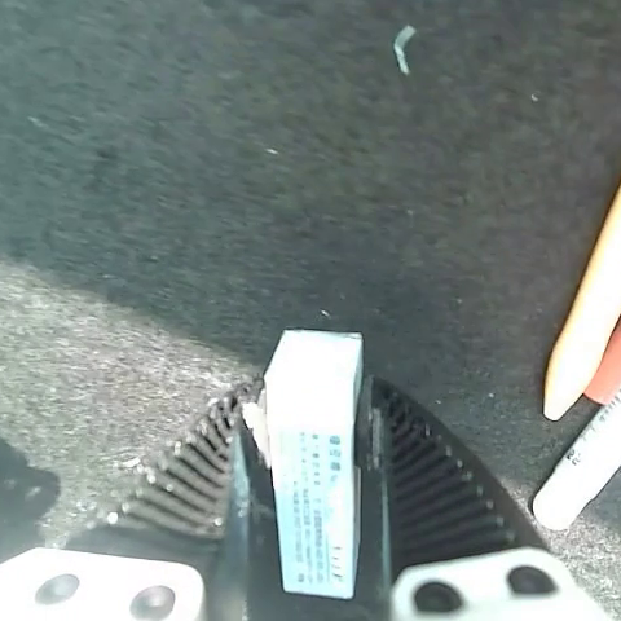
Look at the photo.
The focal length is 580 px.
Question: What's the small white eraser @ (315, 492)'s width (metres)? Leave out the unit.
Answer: 0.018

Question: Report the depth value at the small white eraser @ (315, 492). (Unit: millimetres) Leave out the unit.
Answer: 124

